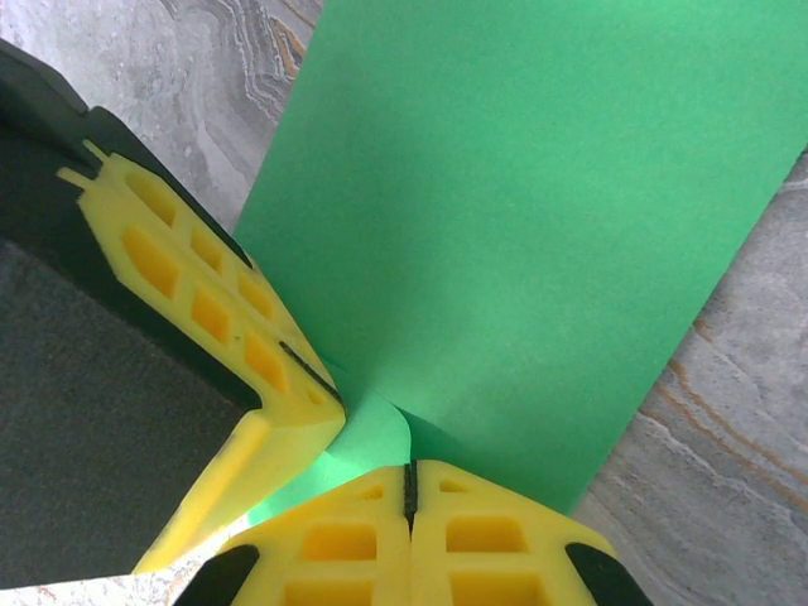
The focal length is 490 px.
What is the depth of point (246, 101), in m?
0.121
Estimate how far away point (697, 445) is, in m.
0.077
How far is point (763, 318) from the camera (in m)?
0.074
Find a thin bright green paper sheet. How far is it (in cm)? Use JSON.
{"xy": [506, 196], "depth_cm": 9.0}
